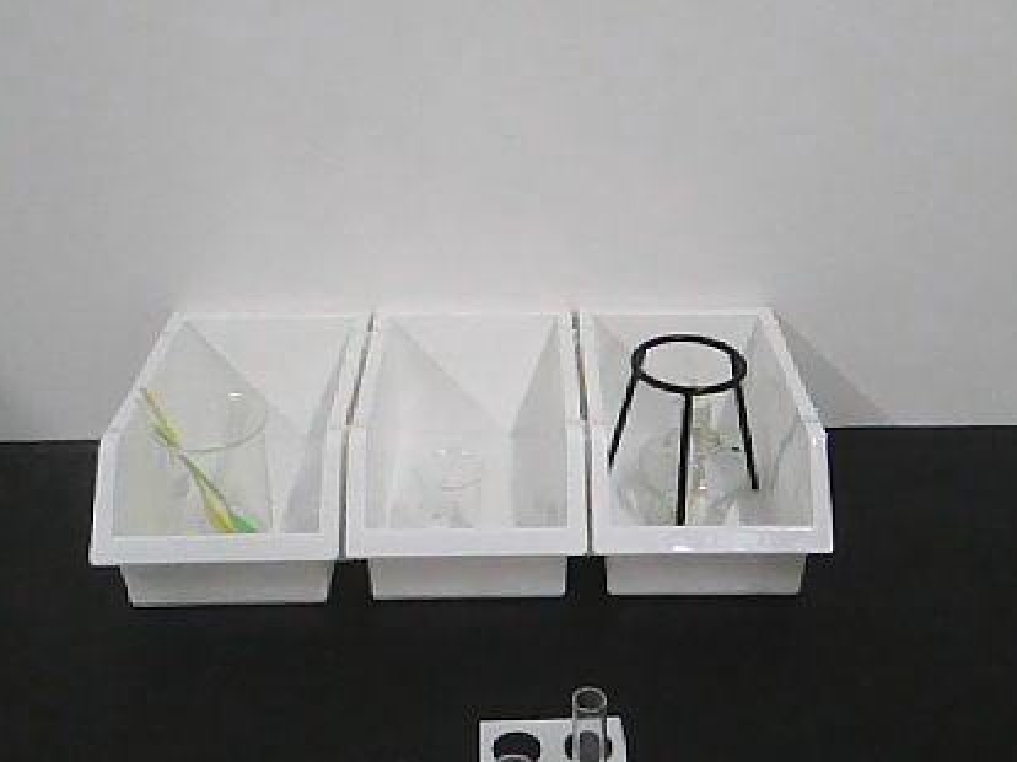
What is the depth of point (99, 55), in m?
0.87
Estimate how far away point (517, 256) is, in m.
0.94
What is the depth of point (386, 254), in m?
0.94
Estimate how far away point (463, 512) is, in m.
0.89
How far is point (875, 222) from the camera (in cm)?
93.1
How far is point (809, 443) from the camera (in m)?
0.80
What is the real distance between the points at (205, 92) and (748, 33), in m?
0.40
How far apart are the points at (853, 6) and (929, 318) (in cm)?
26.0
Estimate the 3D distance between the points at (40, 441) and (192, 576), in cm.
28.2
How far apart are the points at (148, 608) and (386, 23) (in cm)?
43.4
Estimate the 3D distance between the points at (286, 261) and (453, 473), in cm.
20.8
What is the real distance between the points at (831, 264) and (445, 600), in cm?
39.4
